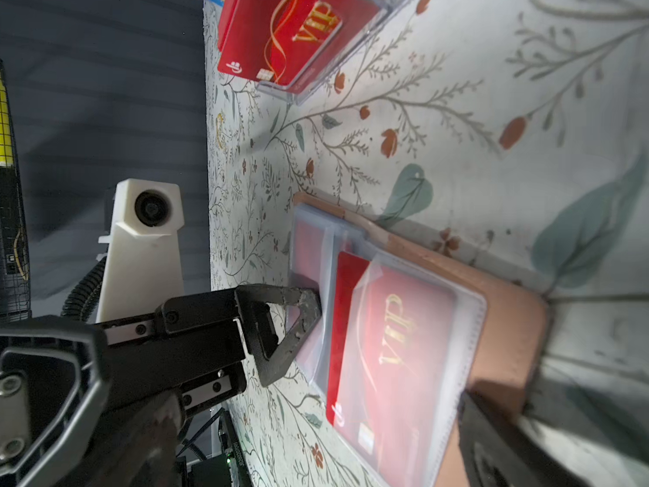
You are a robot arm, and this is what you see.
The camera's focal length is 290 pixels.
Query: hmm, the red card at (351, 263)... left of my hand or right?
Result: right
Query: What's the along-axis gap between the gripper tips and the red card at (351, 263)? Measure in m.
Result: approximately 0.058 meters
